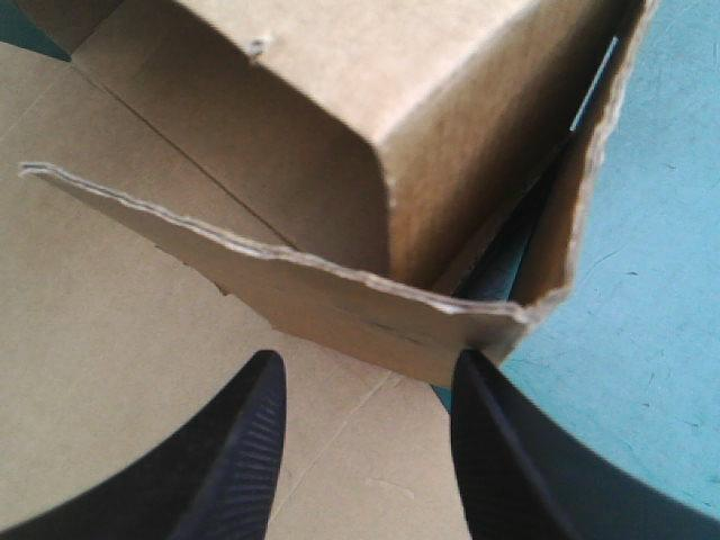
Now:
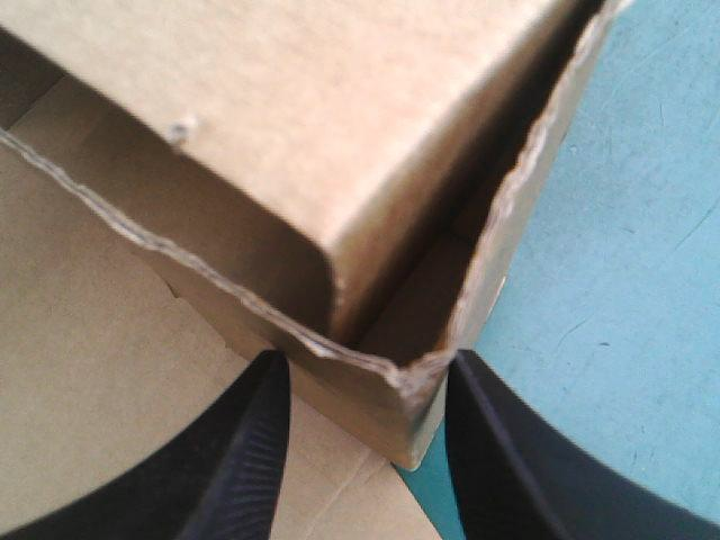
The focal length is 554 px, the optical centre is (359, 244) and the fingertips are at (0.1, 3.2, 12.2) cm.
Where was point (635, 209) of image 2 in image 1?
[677, 146]
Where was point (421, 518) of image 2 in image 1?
[444, 417]
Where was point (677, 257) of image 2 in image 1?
[716, 194]
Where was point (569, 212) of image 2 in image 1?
[611, 146]
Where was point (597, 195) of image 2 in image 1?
[641, 131]
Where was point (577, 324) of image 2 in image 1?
[608, 254]
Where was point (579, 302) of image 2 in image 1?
[612, 233]
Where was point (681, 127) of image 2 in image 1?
out of view
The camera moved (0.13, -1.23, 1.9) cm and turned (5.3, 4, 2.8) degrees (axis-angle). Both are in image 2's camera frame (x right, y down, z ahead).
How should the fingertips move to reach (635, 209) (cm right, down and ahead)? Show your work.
Same point in image 1: (677, 146)
Lens distortion: small
Corrected for the turn = (677, 146) rotated by (-5.3, -4, -2.8) degrees = (620, 187)
Parallax in y = 187 - 209 = -22 px
Pixels from centre = 187 - 244 = -57 px
Depth = (focal length × move down - pixels from centre × move ahead) / parallax = (554 × (-1.23) - (-57) × 1.9) / (-22) = (-681.42 - (-108.3)) / (-22) = -573.12 / (-22) = 26.1 cm
Right of the camera ≈ 12.8 cm
Down from the camera ≈ -1.6 cm
Offset = (right, down, depth) - fingertips = (12.8, -1.6, 26.1) - (0.1, 3.2, 12.2) = (12.7, -4.8, 13.9) cm
Between the fingers? no
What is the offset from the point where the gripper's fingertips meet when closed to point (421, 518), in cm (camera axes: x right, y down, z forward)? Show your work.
Same point in image 1: (444, 417)
Lens distortion: small
Corrected for the turn = (444, 417) rotated by (-5.3, -4, -2.8) degrees = (417, 470)
Parallax in y = 470 - 518 = -48 px
Pixels from centre = 470 - 244 = 226 px
Depth = (focal length × move down - pixels from centre × move ahead) / parallax = (554 × (-1.23) - 226 × 1.9) / (-48) = (-681.42 - 429.4) / (-48) = -1110.82 / (-48) = 23.1 cm
Right of the camera = (x - centre x) × depth / focal length = (421 - 359) × 23.1 / 554 = 2.6 cm
Down from the camera = (y - centre y) × depth / focal length = (518 - 244) × 23.1 / 554 = 11.4 cm
Offset = (right, down, depth) - fingertips = (2.6, 11.4, 23.1) - (0.1, 3.2, 12.2) = (2.5, 8.2, 10.9) cm
Between the fingers? no
